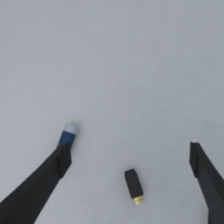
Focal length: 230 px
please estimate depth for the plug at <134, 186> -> 22.7 centimetres
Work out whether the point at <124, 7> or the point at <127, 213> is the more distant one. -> the point at <124, 7>
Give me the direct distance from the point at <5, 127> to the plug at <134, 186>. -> 15.3 centimetres
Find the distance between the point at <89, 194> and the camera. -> 23.5 centimetres
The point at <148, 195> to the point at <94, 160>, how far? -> 6.7 centimetres
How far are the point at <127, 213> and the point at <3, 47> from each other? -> 23.9 centimetres
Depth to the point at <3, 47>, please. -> 29.0 centimetres
